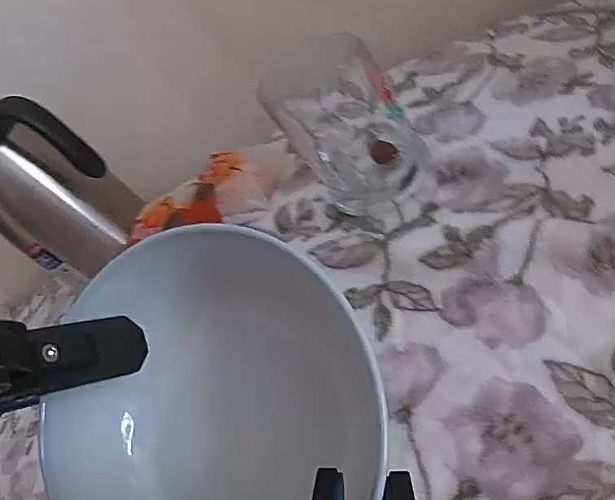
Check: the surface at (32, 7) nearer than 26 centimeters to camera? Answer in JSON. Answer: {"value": false}
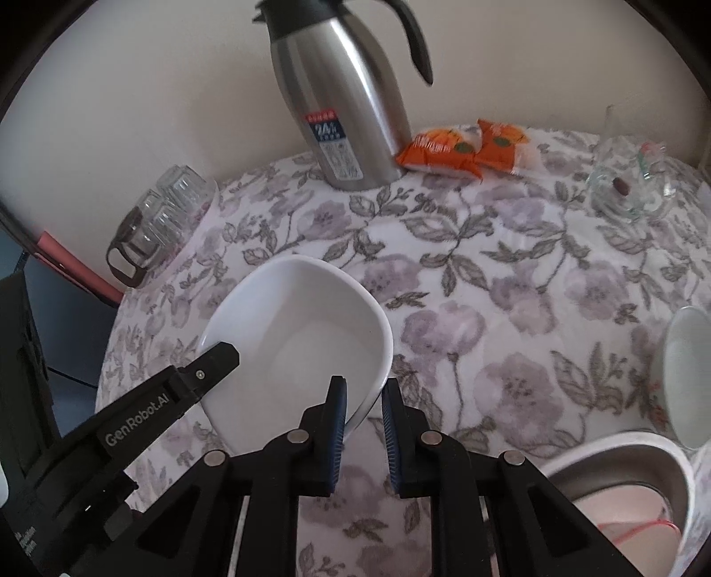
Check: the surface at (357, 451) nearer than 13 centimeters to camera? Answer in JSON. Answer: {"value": false}
